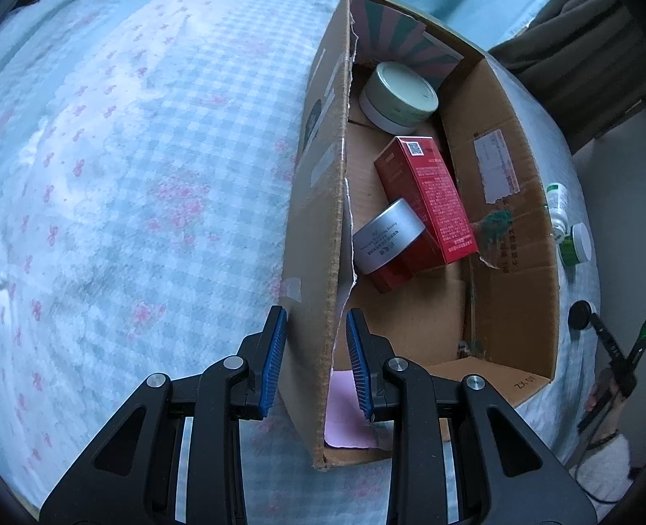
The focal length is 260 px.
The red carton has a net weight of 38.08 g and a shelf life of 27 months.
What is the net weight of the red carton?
38.08 g
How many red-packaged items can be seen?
There are two red-packaged items.
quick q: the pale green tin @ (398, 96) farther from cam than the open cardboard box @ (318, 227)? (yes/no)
Yes.
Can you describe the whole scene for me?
An open cardboard box sits on a light blue checked sheet with pink floral prints, holding a pale green jar, a red carton and a red jar with a silver lid. Two small bottles with white caps stand to the right of the box. Black gripper fingers with blue tips reach in from the bottom.
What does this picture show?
A black gripper with blue tips is near an open cardboard box of jars and a carton on a checked floral sheet.
